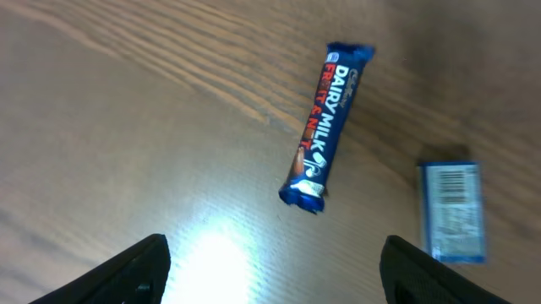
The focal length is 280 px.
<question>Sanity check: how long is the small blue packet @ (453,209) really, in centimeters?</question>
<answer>8 cm</answer>
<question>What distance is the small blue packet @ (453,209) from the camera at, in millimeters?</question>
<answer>207 mm</answer>
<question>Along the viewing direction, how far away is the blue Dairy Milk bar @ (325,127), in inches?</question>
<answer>9 in</answer>
